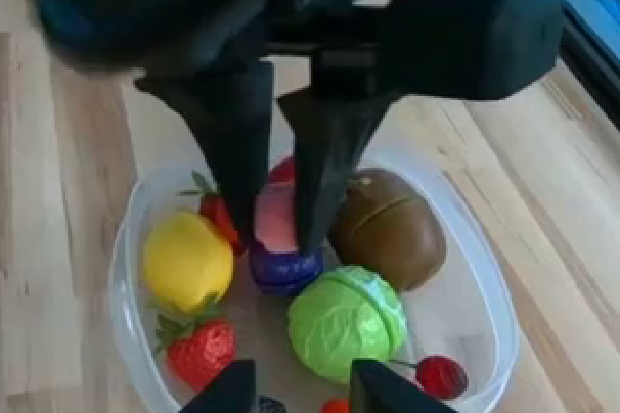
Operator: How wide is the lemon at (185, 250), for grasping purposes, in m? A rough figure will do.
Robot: Close to 0.05 m.
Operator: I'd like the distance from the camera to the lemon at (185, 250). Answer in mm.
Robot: Estimated at 305 mm.
